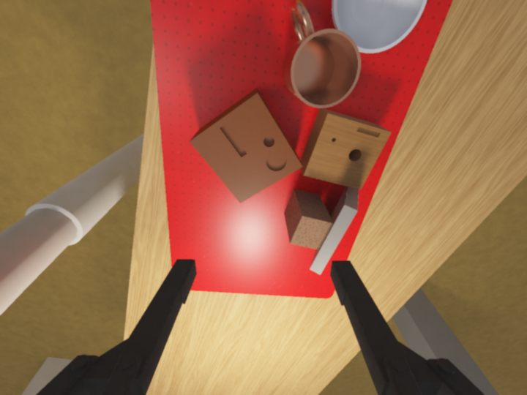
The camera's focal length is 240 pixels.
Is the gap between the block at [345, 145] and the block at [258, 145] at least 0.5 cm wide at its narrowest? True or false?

true

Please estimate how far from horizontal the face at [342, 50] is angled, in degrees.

~90°

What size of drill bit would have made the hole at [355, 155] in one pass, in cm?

~1.8 cm

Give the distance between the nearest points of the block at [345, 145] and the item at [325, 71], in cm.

~1.7 cm

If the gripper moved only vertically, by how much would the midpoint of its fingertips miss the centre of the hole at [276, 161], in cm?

~3.0 cm

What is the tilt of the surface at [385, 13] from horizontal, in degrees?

~27°

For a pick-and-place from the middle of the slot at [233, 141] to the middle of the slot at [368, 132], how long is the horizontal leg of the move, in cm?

~18.1 cm

